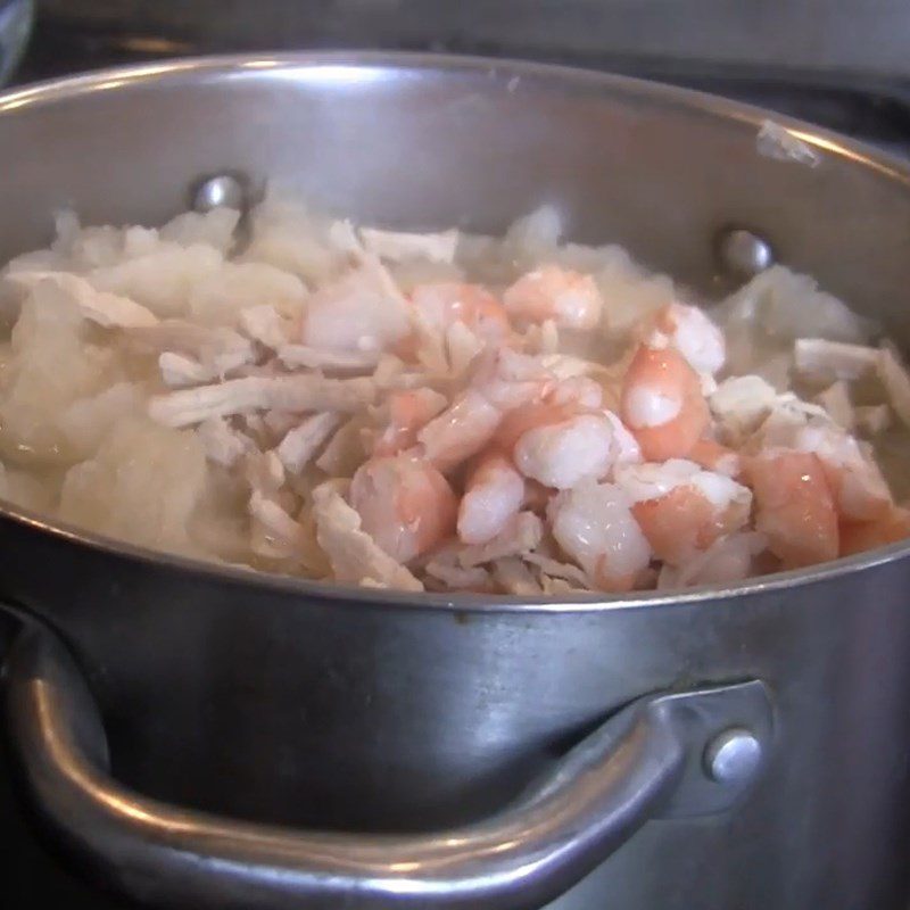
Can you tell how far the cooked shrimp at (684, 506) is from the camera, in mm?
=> The cooked shrimp at (684, 506) sits about 480 millimetres away.
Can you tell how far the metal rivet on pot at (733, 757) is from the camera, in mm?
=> The metal rivet on pot at (733, 757) sits about 401 millimetres away.
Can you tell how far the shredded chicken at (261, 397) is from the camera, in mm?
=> The shredded chicken at (261, 397) sits about 535 millimetres away.
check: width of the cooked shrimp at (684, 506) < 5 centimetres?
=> yep
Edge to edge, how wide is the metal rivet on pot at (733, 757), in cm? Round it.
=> Just about 1 centimetre.
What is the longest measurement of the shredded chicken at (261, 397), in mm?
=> I'd say 57 millimetres.
